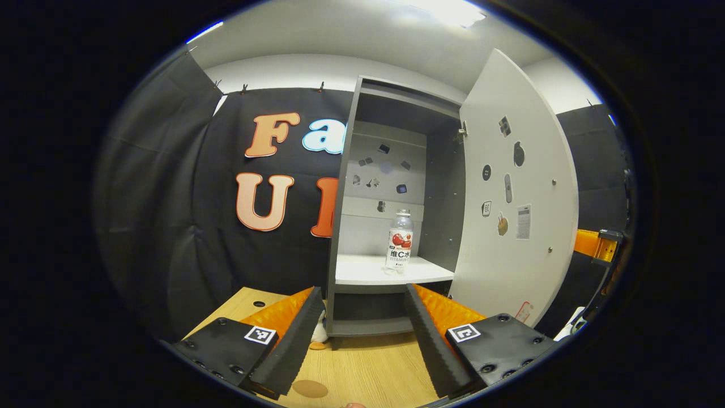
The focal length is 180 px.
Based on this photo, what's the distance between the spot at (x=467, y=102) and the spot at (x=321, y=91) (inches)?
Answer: 34.1
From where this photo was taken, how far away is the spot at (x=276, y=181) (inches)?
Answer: 31.4
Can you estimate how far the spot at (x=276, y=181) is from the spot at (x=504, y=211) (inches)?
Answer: 34.8
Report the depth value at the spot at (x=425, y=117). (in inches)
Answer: 21.5
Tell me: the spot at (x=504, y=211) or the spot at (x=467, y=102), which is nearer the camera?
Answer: spot at (x=504, y=211)
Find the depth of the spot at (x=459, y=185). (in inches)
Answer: 19.9
